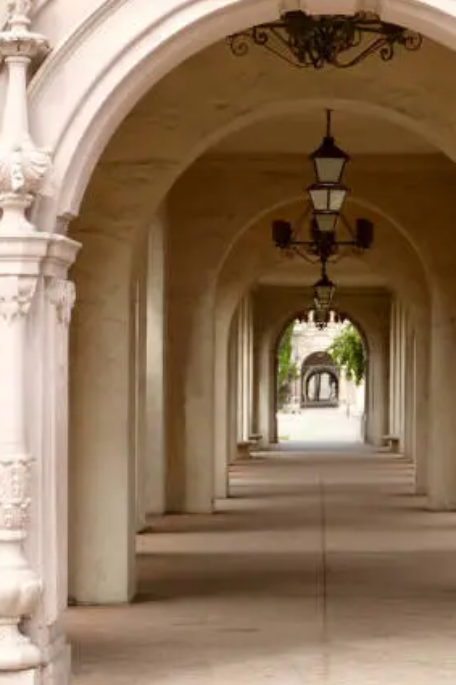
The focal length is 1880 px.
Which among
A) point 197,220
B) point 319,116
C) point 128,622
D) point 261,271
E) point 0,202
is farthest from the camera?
point 261,271

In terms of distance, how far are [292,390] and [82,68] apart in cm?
7102

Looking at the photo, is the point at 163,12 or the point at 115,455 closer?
the point at 163,12

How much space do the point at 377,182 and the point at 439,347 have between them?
1947 mm

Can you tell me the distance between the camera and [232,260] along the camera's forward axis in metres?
24.0

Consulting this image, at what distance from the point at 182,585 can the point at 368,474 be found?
1574 centimetres

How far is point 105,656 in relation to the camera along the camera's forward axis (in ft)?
33.2

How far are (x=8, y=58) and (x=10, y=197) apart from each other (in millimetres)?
645

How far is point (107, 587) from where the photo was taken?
502 inches

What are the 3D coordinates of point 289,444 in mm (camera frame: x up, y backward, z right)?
(-2397, -44433, 1446)

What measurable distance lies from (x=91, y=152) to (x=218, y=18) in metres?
0.86

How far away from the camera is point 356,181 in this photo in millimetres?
20161

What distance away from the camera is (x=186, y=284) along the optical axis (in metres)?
20.0

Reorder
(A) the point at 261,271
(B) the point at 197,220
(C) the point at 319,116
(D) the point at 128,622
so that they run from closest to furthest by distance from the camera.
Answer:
(D) the point at 128,622
(C) the point at 319,116
(B) the point at 197,220
(A) the point at 261,271

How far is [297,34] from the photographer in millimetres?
10597

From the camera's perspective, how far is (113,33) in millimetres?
8565

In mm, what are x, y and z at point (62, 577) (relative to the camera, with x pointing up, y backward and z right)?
(-1083, -8682, -764)

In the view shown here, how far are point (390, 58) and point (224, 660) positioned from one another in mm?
4186

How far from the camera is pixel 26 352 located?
27.6 feet

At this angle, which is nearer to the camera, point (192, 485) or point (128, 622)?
point (128, 622)

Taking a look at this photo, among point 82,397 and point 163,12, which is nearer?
point 163,12

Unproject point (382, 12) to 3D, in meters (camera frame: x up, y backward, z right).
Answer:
(1.57, -8.91, 0.73)

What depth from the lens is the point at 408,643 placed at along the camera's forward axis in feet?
34.7
